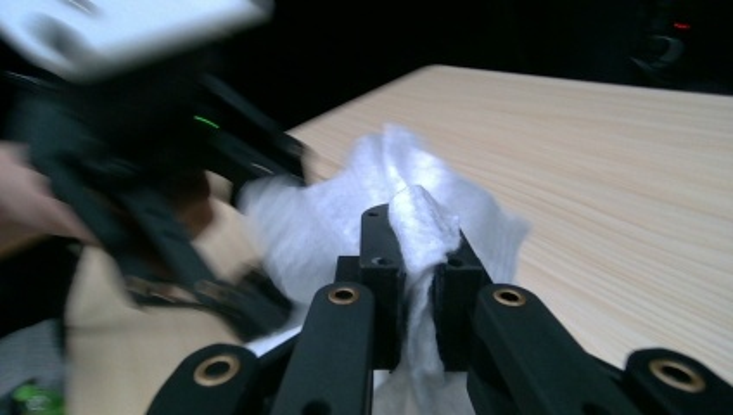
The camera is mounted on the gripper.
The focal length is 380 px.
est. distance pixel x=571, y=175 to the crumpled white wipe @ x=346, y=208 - 270 mm
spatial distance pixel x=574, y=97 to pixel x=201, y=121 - 411 mm
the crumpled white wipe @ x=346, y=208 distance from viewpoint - 111 mm
